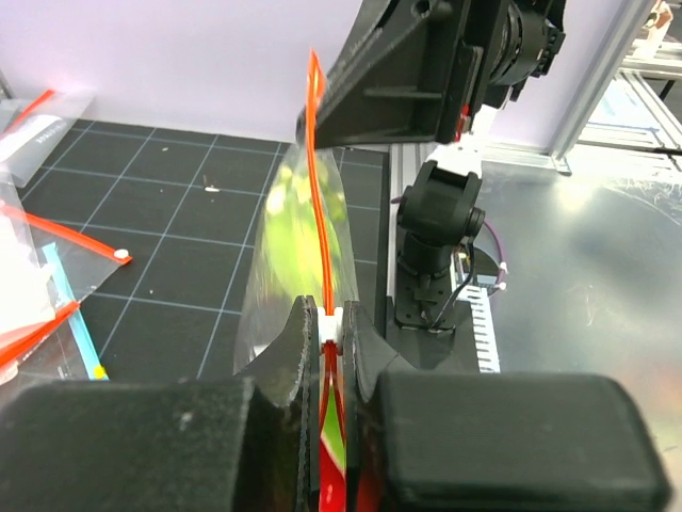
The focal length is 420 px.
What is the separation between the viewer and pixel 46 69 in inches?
28.51

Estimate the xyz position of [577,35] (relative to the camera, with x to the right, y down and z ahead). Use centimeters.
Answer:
(34.4, -32.5, 60.4)

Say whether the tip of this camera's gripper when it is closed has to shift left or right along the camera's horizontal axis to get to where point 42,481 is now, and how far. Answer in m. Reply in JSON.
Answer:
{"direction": "left", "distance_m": 0.018}

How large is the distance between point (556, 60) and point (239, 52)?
496 millimetres

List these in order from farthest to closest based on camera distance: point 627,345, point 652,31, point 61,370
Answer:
point 652,31, point 627,345, point 61,370

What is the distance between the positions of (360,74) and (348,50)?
0.018m

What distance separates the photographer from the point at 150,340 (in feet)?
1.485

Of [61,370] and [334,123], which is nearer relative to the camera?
[334,123]

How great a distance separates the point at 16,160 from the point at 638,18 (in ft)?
2.944

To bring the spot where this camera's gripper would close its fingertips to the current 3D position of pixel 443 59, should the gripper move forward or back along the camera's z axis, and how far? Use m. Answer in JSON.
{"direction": "forward", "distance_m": 0.052}

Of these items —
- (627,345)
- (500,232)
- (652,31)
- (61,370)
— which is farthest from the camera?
(652,31)

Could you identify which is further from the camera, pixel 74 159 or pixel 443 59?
pixel 74 159

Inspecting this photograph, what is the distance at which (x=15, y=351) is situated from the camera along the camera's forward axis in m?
0.418

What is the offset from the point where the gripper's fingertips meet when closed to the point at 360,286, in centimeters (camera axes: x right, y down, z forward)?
(2.7, 1.7, 37.6)

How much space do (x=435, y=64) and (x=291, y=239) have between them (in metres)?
0.115

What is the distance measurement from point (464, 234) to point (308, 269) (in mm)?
303

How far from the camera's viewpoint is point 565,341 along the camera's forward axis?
488mm

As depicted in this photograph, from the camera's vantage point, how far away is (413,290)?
505mm

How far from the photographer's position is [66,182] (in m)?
0.607

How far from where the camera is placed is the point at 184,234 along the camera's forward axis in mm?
559

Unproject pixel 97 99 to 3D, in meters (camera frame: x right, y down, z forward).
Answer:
(-0.448, -0.290, 0.758)

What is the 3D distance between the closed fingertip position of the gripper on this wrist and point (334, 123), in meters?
0.085

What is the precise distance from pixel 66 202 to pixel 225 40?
34.3cm

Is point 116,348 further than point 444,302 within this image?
No

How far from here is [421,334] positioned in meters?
0.481

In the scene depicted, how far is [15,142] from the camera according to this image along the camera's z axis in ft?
2.024

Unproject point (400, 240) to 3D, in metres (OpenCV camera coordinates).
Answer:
(0.077, -0.023, 0.557)
